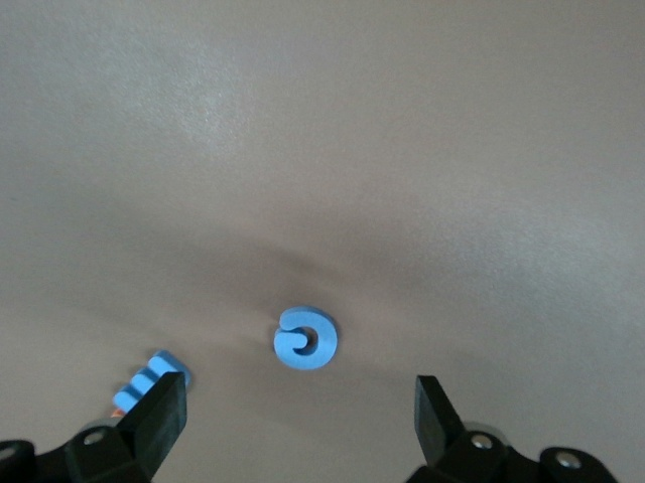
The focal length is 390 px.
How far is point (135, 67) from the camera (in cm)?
18.2
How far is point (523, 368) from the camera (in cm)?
21.5
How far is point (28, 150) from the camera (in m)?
0.189
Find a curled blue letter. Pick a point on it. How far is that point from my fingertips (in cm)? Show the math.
Where the fingertips would meet: at (301, 393), depth ≈ 16.4 cm
Curled blue letter: at (305, 336), depth ≈ 20.5 cm
Forward = object depth − fingertip depth = 20.5 − 16.4 = 4.1 cm
Right of the fingertips ≈ 0.0 cm
Down from the fingertips ≈ -1.5 cm
Distance = √(forward² + right² + down²) = √(4.1² + 0.0² + (-1.5)²) = 4.4 cm
